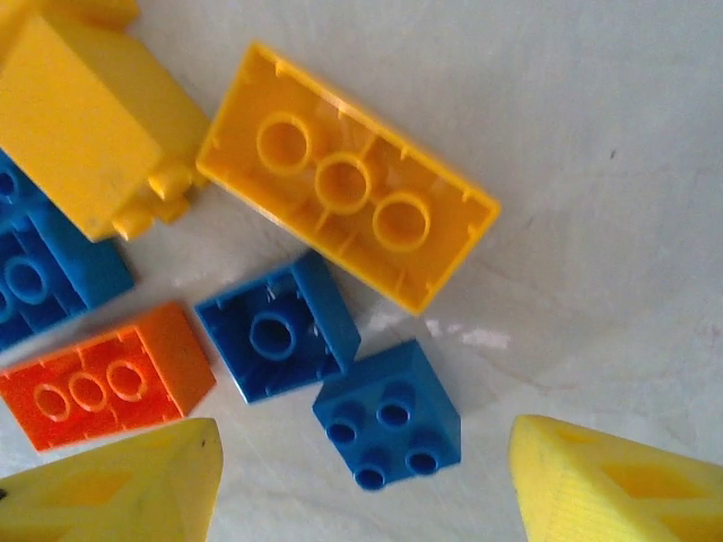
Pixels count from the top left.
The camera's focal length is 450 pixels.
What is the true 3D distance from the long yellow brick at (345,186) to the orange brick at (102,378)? Around 9.6 cm.
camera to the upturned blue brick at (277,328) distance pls Around 12.6 cm.
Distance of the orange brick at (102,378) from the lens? Around 13.5 cm.
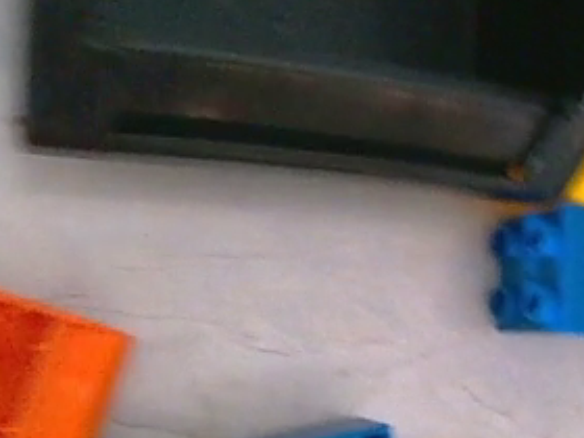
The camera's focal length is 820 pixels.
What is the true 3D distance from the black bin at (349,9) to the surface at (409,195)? Around 4.9 cm.
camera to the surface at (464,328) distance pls Around 21.3 cm.
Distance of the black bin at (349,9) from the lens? Around 21.2 cm.
